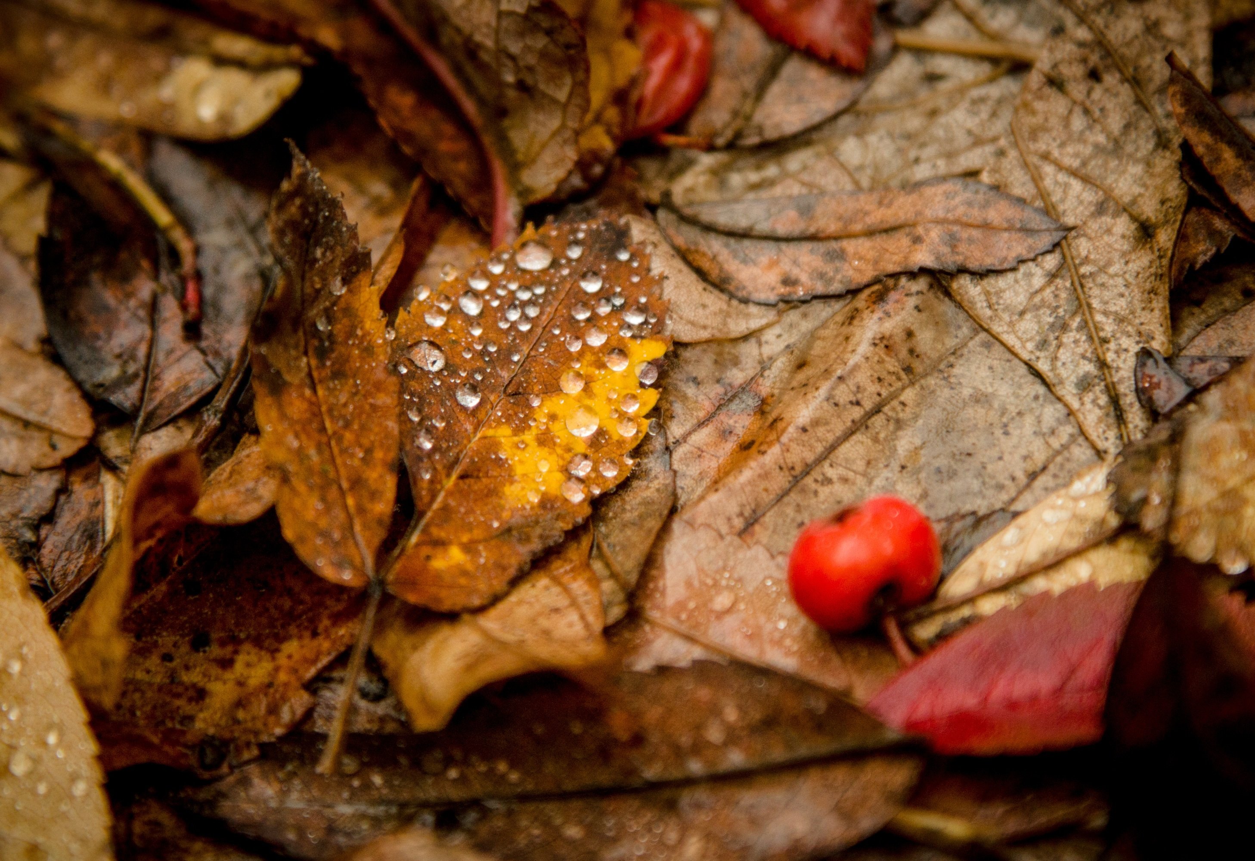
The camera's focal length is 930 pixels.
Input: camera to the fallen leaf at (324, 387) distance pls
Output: 65 millimeters
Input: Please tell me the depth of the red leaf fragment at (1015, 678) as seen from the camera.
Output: 58 millimeters
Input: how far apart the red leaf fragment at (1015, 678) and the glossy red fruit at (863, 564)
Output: 12 millimeters
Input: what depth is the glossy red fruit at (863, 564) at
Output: 59 millimeters
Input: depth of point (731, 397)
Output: 74 millimeters
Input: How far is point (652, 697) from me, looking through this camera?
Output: 60 millimeters
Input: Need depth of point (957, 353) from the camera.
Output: 71 millimeters
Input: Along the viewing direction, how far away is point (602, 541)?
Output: 67 millimeters
